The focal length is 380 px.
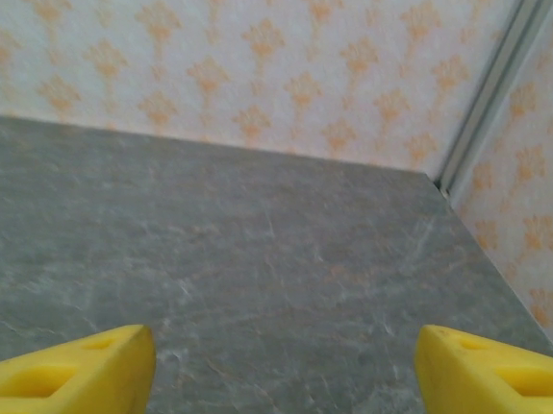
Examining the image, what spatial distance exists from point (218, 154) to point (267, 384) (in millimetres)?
362

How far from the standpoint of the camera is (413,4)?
49.9 centimetres

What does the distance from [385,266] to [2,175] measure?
444 mm

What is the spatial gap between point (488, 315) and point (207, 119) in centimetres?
45.3

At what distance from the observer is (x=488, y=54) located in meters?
0.54

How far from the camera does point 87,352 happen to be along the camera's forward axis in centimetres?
7.6

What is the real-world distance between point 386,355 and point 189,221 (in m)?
0.24

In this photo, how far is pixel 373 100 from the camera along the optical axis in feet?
1.89

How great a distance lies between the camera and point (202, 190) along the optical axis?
18.64 inches

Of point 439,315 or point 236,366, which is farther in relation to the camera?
point 439,315

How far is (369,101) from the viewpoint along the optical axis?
0.58 metres

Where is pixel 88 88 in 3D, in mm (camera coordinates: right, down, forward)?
(-272, -172, 546)

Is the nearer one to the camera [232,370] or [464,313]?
[232,370]

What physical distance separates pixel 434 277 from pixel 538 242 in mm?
165

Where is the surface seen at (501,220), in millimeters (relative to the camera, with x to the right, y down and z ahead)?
(323, 19, 529)

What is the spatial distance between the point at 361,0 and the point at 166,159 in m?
0.34

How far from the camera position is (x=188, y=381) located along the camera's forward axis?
0.27 m

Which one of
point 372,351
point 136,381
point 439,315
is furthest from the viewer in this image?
point 439,315

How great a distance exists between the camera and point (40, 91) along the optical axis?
1.789 ft

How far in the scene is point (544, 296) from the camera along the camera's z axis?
1.446 feet

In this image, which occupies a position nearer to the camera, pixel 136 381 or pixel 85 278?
pixel 136 381

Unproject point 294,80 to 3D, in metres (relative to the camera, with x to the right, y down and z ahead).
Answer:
(0.027, -0.188, 0.552)

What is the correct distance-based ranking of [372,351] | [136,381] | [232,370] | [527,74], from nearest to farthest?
[136,381], [232,370], [372,351], [527,74]
